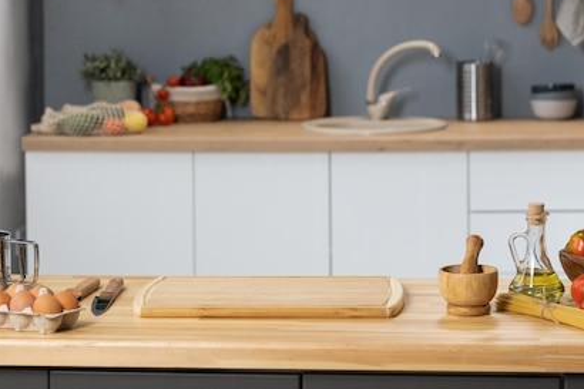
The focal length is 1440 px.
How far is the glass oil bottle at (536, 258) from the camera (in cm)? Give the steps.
Endpoints: (535, 202), (537, 298)
Physical size ≈ 16.6 cm
Size in pixels = √((537 − 535)² + (298 − 202)²) = 96 px
Distance = focal length × physical size ÷ size in pixels = 1440 × 16.6 ÷ 96 = 249.0 cm
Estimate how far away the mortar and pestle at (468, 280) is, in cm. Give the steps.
Endpoints: (470, 234), (470, 316)
Physical size ≈ 13.8 cm
Size in pixels = 316 − 234 = 82 px
Distance = focal length × physical size ÷ size in pixels = 1440 × 13.8 ÷ 82 = 242.3 cm
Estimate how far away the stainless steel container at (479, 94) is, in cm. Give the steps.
Endpoints: (479, 60), (479, 121)
Physical size ≈ 23.2 cm
Size in pixels = 121 − 60 = 61 px
Distance = focal length × physical size ÷ size in pixels = 1440 × 23.2 ÷ 61 = 547.7 cm
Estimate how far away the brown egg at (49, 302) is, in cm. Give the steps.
Endpoints: (32, 306), (62, 306)
Physical size ≈ 4.9 cm
Size in pixels = 62 − 32 = 30 px
Distance = focal length × physical size ÷ size in pixels = 1440 × 4.9 ÷ 30 = 235.2 cm
